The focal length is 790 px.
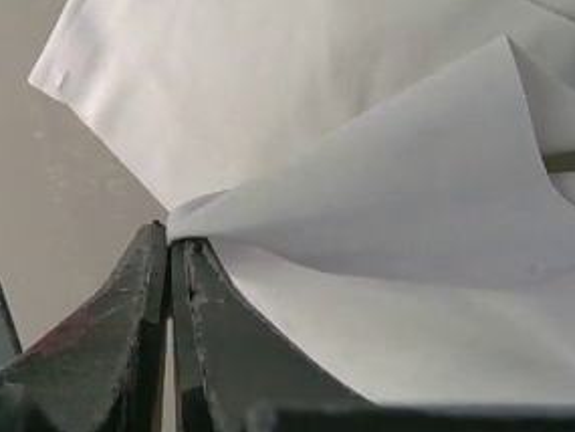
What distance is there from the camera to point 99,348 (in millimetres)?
88

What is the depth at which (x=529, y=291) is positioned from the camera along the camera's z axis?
0.173 m

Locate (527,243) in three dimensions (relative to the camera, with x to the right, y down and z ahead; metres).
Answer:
(0.045, 0.005, 0.158)

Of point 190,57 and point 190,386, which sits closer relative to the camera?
point 190,386

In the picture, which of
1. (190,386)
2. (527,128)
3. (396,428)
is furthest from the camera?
(527,128)

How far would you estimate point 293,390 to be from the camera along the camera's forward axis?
0.257ft

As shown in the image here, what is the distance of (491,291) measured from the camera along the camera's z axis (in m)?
0.174

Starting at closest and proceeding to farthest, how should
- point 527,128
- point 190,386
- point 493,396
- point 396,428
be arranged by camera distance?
point 396,428 → point 190,386 → point 527,128 → point 493,396

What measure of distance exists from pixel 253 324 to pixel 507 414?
64 millimetres

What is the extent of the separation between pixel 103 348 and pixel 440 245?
85mm

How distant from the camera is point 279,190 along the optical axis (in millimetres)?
145

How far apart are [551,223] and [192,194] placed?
0.110 m

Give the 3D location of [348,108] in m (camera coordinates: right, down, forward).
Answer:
(0.015, -0.027, 0.199)

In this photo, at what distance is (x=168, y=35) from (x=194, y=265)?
111 mm

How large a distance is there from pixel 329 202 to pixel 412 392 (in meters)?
0.076

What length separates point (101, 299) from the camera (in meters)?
0.104

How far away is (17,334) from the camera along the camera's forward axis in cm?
29.7

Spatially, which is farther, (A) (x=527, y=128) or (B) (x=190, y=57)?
(B) (x=190, y=57)

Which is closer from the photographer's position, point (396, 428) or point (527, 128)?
point (396, 428)

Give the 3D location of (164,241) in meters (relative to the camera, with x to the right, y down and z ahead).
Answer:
(-0.021, 0.004, 0.133)

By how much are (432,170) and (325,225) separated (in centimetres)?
2.2

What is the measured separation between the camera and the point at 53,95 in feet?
0.785

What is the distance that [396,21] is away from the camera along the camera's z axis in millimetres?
185
